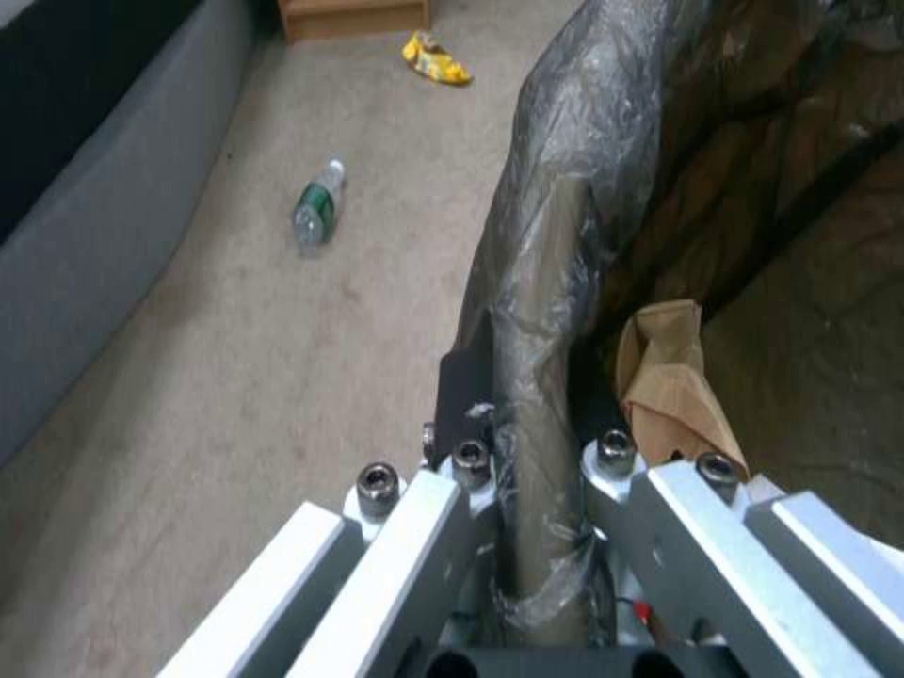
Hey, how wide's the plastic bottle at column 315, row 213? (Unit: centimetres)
6.4 cm
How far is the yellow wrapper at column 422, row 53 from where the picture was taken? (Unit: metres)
1.091 m
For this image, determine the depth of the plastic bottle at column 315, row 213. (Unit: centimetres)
76.1 cm
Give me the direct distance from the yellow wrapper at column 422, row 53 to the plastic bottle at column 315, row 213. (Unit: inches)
20.0 in
